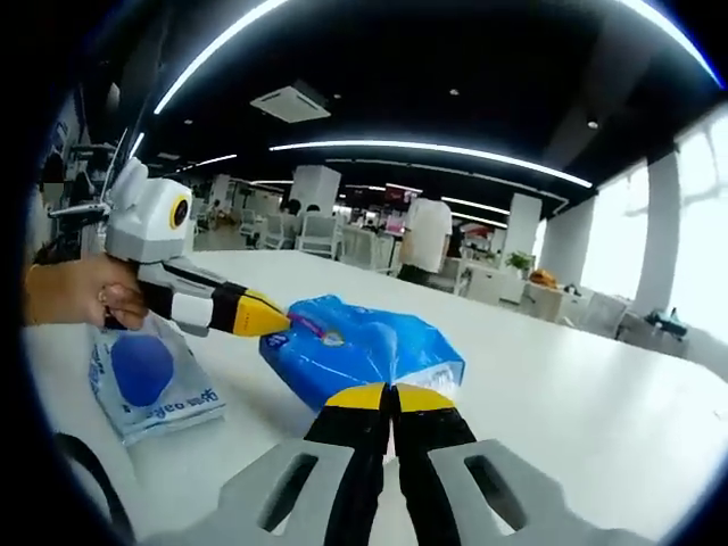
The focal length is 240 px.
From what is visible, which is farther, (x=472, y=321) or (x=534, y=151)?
(x=534, y=151)

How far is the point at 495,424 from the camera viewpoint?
0.683 feet

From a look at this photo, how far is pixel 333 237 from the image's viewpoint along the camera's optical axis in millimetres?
3083

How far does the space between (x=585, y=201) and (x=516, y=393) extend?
414.9cm

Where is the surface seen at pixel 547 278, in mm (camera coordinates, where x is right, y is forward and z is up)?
(2035, 2553, -15)

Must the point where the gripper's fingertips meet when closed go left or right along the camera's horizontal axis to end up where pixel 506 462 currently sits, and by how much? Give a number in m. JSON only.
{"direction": "right", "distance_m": 0.023}

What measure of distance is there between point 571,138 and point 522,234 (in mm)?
2420

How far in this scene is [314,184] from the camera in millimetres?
4491

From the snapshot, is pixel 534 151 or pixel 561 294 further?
pixel 534 151

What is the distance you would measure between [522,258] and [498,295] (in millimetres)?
595

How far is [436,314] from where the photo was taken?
58.1 cm

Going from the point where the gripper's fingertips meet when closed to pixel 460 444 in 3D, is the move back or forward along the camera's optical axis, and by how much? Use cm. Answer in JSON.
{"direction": "back", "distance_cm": 6.5}

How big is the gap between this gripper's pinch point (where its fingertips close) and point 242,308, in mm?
112

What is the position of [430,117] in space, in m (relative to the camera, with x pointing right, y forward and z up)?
(0.636, 2.839, 2.241)

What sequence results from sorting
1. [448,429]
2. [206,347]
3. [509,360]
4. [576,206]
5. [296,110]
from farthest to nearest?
[576,206], [296,110], [509,360], [206,347], [448,429]

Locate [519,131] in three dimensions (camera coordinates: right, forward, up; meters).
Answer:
(1.814, 2.479, 1.974)

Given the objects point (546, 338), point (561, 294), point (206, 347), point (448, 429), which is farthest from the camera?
point (561, 294)

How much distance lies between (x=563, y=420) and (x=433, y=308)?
1.464 ft

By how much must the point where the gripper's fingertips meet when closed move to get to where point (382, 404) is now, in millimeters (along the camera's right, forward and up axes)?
(-12, -33, 0)

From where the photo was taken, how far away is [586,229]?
8.689 feet

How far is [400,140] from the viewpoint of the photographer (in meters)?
3.676

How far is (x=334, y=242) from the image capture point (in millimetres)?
3098

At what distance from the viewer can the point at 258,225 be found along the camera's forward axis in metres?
3.878

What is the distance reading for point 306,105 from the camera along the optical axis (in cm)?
259.7

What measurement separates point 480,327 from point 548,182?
4.556 metres

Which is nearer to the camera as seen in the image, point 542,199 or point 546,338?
point 546,338

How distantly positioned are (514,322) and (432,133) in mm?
3533
